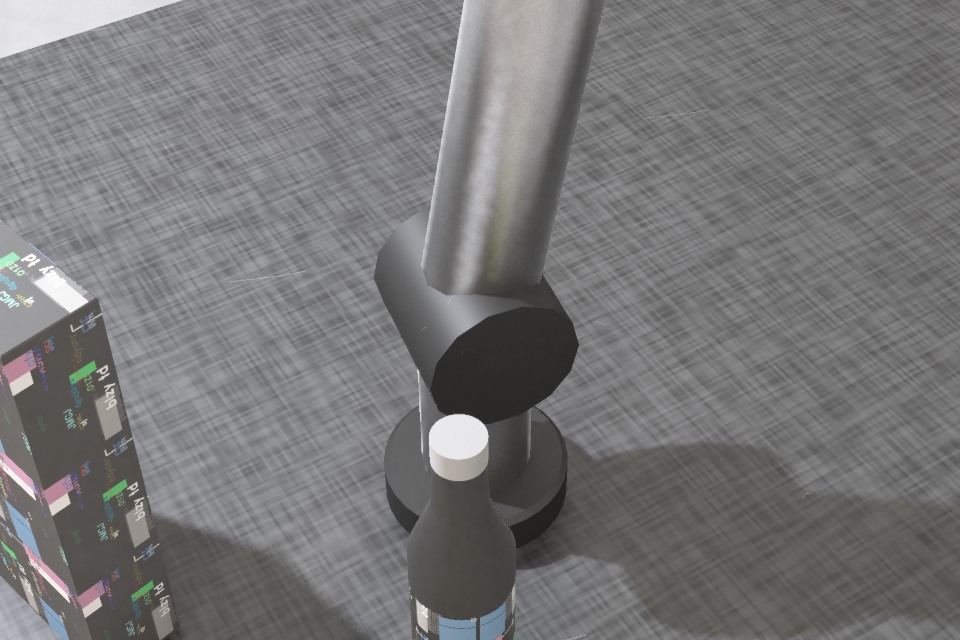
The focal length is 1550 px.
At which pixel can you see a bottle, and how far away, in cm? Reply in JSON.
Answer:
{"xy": [461, 544], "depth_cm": 81.4}

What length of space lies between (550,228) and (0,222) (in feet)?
0.975

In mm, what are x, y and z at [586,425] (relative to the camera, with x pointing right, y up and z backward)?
(75, -74, -1094)

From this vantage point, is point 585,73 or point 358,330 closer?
point 585,73

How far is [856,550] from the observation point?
1.016 metres

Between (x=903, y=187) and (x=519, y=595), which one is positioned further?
(x=903, y=187)

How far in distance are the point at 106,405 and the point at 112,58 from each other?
2.197 ft

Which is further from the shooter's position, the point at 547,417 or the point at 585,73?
the point at 547,417

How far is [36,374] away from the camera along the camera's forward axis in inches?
30.27

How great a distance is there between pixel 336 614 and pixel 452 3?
69.0 centimetres

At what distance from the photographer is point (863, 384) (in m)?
1.120

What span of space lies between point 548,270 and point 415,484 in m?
0.261

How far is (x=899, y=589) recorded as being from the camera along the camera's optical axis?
39.13 inches

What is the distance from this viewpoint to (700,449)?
3.536ft

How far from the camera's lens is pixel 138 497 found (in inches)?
34.59

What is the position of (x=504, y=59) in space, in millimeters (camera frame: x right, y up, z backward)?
(12, 131, -783)

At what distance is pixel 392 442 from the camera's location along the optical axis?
1.038m

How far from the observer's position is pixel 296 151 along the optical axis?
1.314 m
